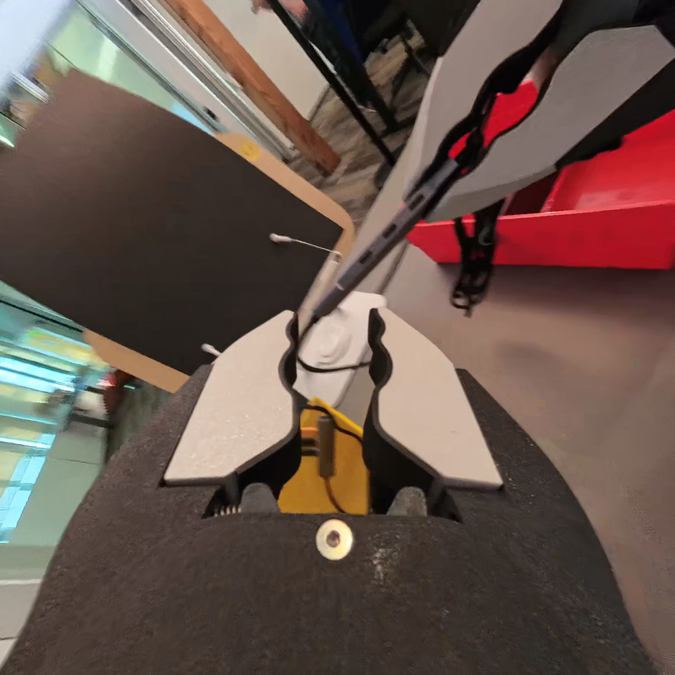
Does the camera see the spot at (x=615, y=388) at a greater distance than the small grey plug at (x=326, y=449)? No
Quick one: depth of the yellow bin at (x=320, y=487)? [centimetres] 41cm
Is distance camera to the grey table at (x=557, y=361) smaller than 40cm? Yes
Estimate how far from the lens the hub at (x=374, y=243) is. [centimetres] 15cm
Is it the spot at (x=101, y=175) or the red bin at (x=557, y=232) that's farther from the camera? The spot at (x=101, y=175)
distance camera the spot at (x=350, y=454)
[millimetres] 422mm
